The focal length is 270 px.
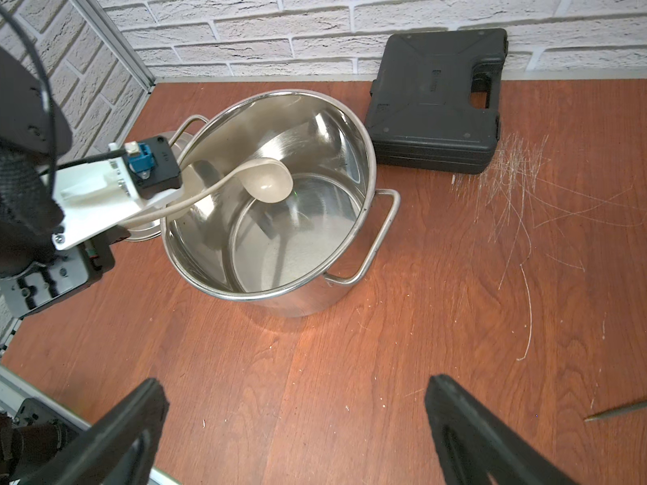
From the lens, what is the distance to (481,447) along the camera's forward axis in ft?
0.259

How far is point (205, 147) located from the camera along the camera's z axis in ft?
1.245

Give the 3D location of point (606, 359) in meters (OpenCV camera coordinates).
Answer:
(0.317, 0.123, 0.343)

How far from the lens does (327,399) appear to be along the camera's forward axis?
1.206 ft

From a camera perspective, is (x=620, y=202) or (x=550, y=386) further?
(x=620, y=202)

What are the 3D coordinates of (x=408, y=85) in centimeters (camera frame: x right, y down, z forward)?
(13.6, -23.9, 45.6)

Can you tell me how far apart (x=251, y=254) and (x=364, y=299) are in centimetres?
20.0

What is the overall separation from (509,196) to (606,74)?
270 mm

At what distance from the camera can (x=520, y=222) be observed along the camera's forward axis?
412 mm

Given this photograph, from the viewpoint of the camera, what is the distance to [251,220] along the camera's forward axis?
0.481m

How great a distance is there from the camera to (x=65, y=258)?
0.181 metres

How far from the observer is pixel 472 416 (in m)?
0.082

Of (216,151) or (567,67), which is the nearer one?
(216,151)

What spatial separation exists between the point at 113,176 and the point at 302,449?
1.179ft

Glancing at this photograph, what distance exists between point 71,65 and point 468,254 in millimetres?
902

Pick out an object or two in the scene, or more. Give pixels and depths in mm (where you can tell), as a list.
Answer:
- ladle bowl [270, 181]: 454 mm
- thin metal tool shaft [646, 404]

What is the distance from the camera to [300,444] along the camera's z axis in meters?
0.354

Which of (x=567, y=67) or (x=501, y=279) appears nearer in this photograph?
(x=501, y=279)
